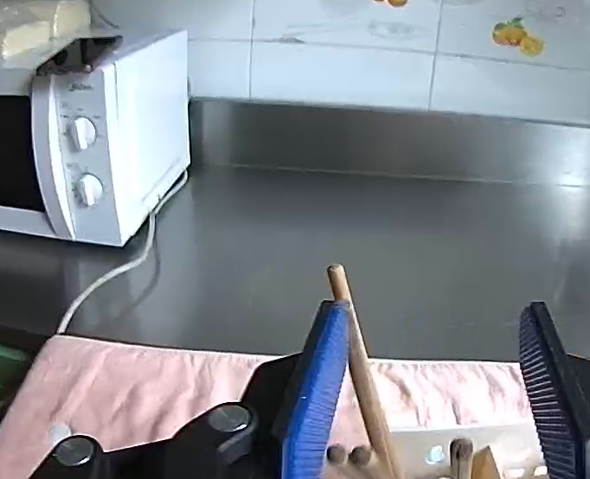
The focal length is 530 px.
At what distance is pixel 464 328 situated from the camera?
0.575 m

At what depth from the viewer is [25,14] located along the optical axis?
27.50 inches

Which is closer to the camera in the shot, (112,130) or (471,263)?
(112,130)

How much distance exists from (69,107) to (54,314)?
246 millimetres

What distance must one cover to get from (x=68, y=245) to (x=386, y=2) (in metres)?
0.650

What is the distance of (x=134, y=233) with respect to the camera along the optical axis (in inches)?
29.20

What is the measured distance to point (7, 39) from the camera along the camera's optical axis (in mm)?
643

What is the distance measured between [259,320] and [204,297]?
8.0 cm

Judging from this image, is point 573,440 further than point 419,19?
No

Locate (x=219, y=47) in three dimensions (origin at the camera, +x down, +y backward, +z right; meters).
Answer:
(-0.338, -0.922, -0.149)

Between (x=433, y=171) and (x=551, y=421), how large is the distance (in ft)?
3.002

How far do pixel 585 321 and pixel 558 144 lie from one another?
18.52 inches

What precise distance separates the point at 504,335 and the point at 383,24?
58.3cm

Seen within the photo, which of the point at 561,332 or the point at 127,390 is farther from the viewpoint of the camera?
the point at 561,332

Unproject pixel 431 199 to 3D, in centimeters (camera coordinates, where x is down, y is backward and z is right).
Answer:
(-6.8, -88.6, 23.1)

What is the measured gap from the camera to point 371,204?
2.820 ft

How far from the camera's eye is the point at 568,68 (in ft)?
2.812

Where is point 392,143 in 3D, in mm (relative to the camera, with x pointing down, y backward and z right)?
(-174, -952, 176)

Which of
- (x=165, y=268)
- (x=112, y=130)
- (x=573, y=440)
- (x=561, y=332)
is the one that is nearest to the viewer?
(x=573, y=440)

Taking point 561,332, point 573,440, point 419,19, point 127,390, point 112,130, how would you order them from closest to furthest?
point 573,440 < point 127,390 < point 561,332 < point 112,130 < point 419,19

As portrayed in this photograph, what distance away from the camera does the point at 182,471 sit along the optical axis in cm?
8.0

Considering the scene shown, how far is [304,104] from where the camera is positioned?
94.0cm

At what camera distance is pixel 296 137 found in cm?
96.8
